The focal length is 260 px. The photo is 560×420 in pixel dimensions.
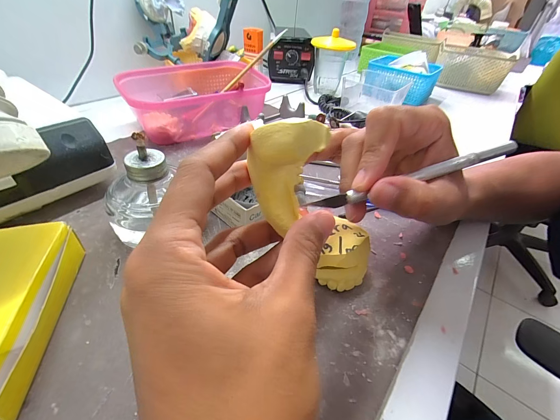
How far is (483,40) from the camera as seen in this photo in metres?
1.023

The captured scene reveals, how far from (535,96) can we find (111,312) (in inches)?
63.64

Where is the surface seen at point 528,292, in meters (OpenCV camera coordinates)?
(1.064, 0.352, 1.128)

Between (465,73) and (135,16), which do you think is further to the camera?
(465,73)

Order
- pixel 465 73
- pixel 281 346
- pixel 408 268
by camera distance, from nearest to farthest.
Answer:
pixel 281 346, pixel 408 268, pixel 465 73

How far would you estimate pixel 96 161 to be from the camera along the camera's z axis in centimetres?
24.5

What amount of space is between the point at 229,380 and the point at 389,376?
12.8cm

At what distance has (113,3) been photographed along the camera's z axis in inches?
16.39

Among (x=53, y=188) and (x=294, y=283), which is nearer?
(x=294, y=283)

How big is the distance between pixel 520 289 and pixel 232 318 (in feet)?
4.987

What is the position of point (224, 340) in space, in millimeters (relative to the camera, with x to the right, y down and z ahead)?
(-17, 40, 81)

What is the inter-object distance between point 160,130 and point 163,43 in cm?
24.1

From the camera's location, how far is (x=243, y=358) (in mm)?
80

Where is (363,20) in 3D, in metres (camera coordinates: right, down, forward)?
(0.256, -0.583, 0.808)

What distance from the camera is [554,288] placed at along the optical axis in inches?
42.22

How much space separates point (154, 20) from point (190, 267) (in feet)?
1.671

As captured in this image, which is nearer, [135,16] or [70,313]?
[70,313]

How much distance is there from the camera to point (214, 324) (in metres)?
0.082

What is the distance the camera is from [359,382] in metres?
0.157

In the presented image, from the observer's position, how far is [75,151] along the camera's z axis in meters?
0.231

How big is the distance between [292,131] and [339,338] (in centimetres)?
14.1

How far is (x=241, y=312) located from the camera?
0.296 feet

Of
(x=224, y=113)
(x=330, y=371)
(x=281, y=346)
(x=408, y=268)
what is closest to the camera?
(x=281, y=346)
